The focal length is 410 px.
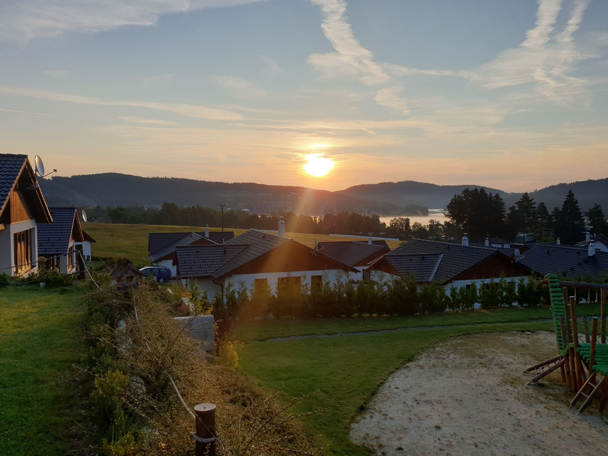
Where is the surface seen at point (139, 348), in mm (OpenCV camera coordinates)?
(-2180, 1596, 5504)

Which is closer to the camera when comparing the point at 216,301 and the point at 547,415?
the point at 547,415

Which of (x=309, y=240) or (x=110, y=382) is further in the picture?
(x=309, y=240)

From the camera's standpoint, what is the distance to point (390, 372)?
913 centimetres

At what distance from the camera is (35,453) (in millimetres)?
4230

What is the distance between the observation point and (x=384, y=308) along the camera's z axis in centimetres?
1644

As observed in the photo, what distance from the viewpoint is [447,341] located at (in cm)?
1187

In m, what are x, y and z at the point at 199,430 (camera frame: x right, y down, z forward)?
(-0.87, 1.69, 3.45)

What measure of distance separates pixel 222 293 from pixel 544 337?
1232 cm

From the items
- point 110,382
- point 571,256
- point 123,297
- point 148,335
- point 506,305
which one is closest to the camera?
point 110,382

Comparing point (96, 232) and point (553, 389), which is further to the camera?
point (96, 232)

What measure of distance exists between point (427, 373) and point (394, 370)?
2.37 feet

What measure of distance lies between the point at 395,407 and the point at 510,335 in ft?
24.0

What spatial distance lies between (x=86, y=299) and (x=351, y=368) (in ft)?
20.7

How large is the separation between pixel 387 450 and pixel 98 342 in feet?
15.9

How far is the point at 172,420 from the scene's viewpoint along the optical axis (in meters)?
4.37

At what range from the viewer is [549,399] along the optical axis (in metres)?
7.78

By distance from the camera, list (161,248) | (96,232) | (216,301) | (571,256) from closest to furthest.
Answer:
(216,301) → (571,256) → (161,248) → (96,232)

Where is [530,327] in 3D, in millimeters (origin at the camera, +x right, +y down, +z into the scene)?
(7662, 3347, 14000)

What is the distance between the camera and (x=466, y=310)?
17906mm

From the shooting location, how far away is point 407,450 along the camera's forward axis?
586cm

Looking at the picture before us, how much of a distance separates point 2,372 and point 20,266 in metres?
11.7

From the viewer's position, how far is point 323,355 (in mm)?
10242
